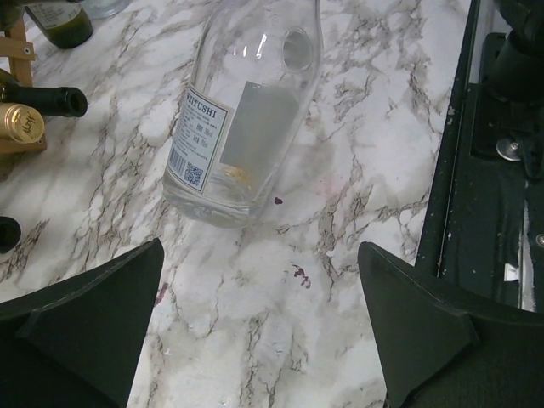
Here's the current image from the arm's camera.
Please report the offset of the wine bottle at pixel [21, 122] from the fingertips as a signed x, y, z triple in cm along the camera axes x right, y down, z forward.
[-18.2, -8.2, 9.6]

